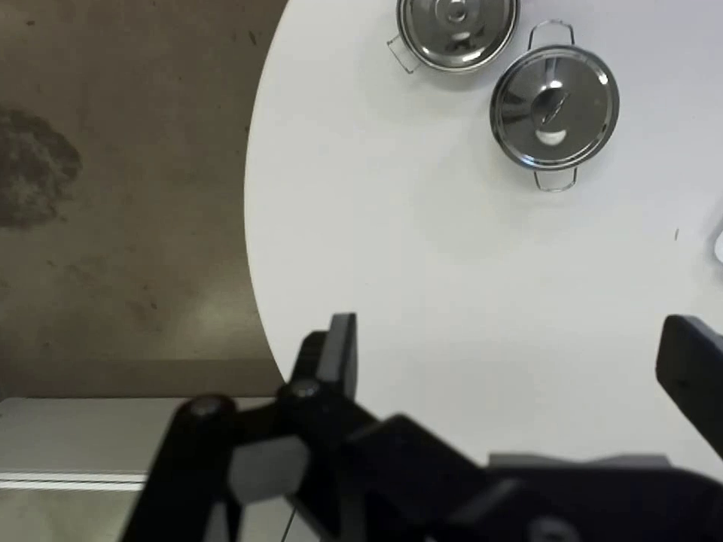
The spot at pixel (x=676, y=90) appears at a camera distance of 46.5 centimeters.
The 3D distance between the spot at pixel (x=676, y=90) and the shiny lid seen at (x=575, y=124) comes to 12.0 centimeters.
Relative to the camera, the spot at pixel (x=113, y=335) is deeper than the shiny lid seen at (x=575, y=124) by 111.7 centimeters.
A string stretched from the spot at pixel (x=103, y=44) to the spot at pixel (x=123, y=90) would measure 10.7 centimeters.
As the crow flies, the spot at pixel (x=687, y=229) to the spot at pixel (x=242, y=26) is 107.3 centimeters.
